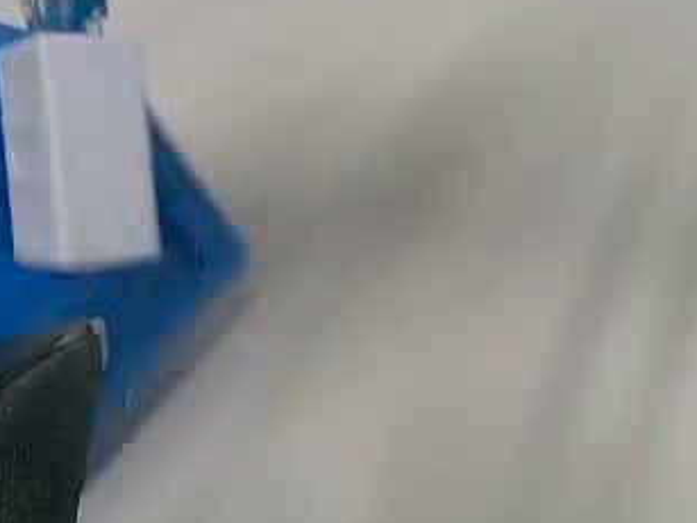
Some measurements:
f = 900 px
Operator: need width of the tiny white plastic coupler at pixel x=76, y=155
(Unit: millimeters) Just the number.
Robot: 22
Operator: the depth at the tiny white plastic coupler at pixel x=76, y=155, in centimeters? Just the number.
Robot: 13.9
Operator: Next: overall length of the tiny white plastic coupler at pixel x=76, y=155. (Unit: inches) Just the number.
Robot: 1.5
